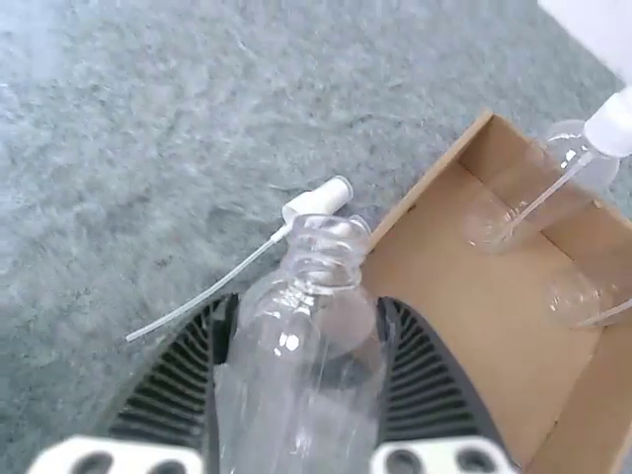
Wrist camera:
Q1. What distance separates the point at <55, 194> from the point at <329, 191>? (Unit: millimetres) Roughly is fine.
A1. 156

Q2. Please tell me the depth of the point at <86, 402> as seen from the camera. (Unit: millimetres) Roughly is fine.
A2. 219

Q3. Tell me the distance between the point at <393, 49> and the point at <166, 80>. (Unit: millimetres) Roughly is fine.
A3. 168

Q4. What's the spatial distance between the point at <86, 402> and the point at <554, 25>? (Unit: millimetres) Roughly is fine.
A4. 457

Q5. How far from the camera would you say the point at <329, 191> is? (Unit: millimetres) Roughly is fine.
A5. 270

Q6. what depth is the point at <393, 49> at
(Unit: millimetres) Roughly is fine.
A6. 340

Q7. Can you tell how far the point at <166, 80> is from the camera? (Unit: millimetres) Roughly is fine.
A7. 297

